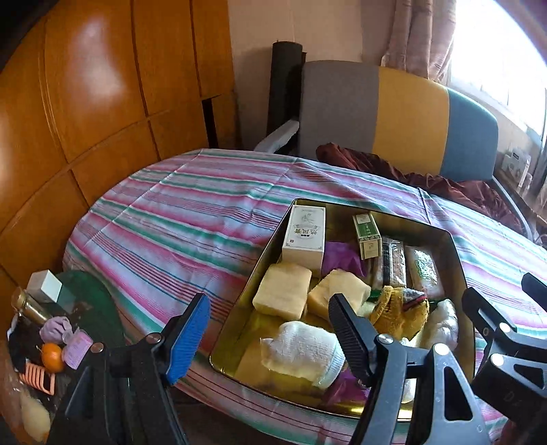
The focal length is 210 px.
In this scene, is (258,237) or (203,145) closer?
(258,237)

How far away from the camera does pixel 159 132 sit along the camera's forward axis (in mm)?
724

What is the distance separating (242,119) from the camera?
4.141ft

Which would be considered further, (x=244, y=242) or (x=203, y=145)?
(x=203, y=145)

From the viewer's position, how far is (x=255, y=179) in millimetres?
479

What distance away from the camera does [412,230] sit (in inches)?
10.88

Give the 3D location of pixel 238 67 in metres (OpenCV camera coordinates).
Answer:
(-0.198, -1.111, 1.012)

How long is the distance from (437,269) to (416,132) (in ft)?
2.708

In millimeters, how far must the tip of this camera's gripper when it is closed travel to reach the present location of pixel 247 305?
102

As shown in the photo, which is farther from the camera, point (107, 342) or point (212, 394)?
point (107, 342)

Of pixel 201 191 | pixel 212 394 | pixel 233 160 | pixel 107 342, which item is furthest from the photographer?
pixel 233 160

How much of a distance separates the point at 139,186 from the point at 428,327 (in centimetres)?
72.6

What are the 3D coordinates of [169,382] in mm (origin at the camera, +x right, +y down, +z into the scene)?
(-36, 51, 57)

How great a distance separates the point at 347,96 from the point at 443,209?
2.333 ft

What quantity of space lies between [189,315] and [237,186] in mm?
405

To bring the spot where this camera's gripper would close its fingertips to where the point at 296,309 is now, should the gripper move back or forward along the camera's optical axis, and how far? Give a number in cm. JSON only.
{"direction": "forward", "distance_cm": 7.6}

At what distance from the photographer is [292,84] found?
2.858ft

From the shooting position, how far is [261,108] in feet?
3.821

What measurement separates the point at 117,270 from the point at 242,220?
0.812 ft

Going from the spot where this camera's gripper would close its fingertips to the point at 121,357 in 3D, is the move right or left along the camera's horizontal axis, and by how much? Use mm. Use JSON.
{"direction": "left", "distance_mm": 61}

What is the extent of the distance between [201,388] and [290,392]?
0.097m

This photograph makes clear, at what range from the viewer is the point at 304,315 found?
22.3cm

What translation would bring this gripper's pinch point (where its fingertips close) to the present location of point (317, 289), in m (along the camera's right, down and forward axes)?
(0.054, 0.020, 0.092)

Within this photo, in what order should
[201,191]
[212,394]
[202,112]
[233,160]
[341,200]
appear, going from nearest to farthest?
[212,394] → [341,200] → [201,191] → [233,160] → [202,112]

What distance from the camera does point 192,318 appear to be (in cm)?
9.1

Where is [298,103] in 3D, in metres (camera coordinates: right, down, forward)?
(0.155, -0.718, 0.935)

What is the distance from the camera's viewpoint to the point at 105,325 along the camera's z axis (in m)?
0.234
